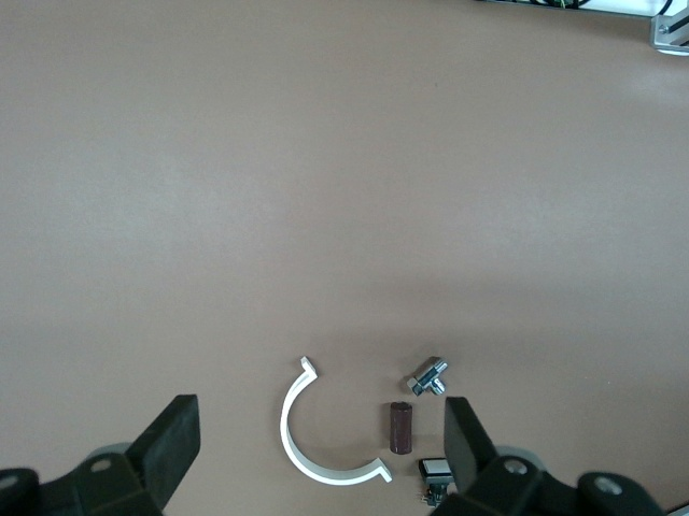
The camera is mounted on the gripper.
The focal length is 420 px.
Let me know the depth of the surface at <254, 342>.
~21.5 inches.
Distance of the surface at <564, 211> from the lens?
~22.7 inches.
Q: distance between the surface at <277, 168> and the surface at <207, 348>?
~9.9 inches.
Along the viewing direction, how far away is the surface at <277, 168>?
~21.2 inches.
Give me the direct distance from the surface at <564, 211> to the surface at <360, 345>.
~13.3 inches.
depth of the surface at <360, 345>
~22.0 inches.
